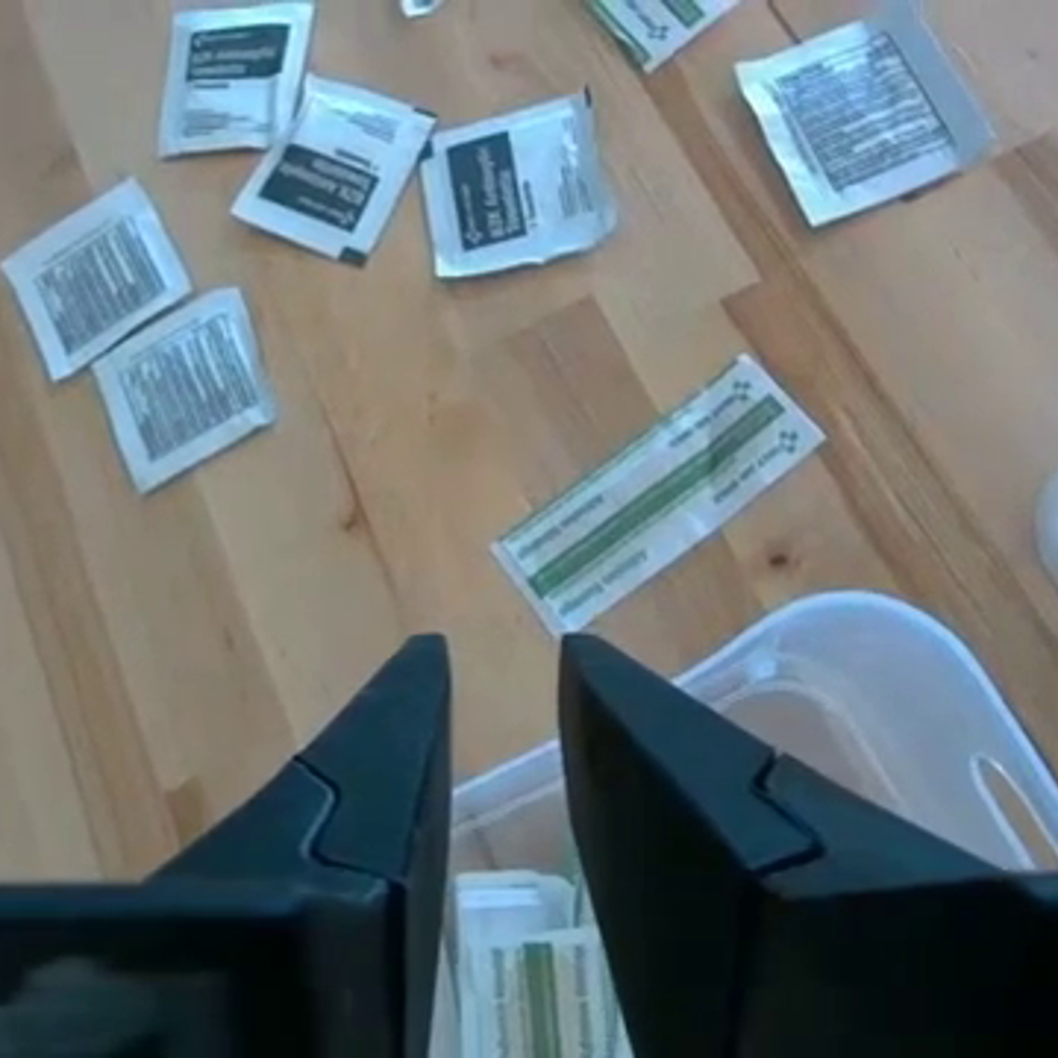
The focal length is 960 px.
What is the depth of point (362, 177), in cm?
30.6
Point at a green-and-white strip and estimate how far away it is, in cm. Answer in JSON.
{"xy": [683, 480], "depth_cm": 26.4}
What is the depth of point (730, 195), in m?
0.28
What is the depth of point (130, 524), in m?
0.30
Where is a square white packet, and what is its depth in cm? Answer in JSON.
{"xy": [239, 45], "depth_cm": 33.0}
